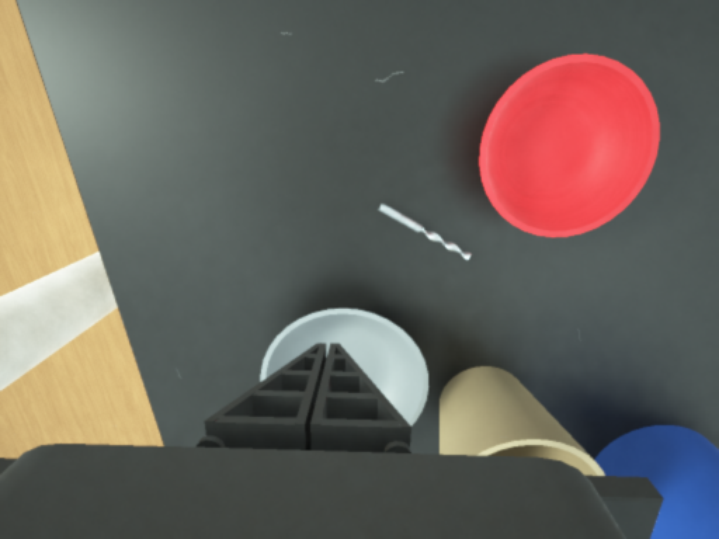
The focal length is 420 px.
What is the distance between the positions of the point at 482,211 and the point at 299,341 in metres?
0.13

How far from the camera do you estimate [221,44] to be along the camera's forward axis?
0.21 meters

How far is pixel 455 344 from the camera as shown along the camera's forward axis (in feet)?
0.86

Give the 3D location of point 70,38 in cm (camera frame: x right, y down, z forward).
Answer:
(-14.6, -11.6, 21.2)

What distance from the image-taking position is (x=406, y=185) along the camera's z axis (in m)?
0.23

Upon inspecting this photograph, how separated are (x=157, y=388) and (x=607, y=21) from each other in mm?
330

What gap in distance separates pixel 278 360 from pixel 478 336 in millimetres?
122

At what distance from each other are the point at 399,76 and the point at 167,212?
148 mm

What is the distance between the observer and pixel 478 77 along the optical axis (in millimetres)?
214

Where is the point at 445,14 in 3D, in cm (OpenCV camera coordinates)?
(4.2, -12.4, 20.5)

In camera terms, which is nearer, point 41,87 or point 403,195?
point 403,195

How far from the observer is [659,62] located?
210 millimetres

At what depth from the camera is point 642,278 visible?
0.25 meters

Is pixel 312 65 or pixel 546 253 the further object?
pixel 546 253

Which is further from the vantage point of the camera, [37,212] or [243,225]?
[37,212]

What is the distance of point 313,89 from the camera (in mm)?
217

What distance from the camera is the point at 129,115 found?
8.79 inches
